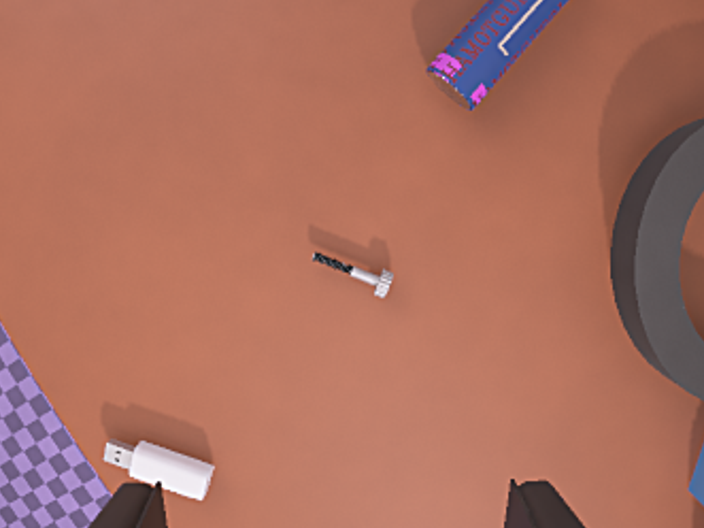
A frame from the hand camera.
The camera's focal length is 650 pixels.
Operator: I'd like the distance from the camera to the bolt located at <358, 273>. Answer in a sentence.
Robot: It's 227 mm away.
Operator: I'd like the distance from the camera to the battery located at <509, 20>. Answer in a sentence.
Robot: It's 203 mm away.
Operator: I'd like the distance from the camera to the plug located at <162, 467>. Answer in a sentence.
Robot: It's 232 mm away.
